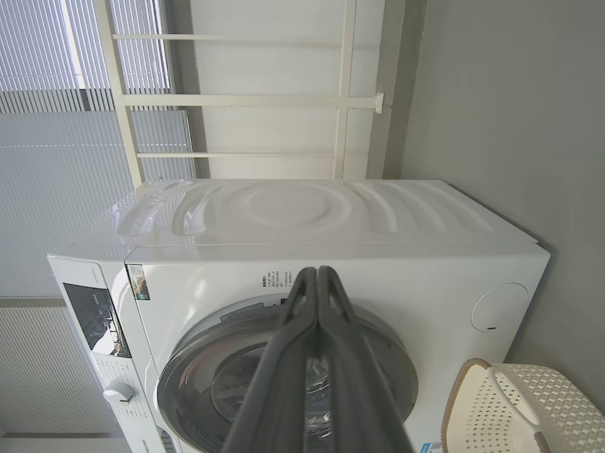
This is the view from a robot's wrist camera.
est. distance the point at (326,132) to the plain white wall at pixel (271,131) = 0.211 m
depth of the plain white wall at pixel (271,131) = 1.164 m
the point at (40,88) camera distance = 1.060 m
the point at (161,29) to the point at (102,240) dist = 0.872 m
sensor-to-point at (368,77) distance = 1.131 m
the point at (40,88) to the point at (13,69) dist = 0.104 m
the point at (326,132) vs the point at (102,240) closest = the point at (102,240)
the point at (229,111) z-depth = 1.124 m
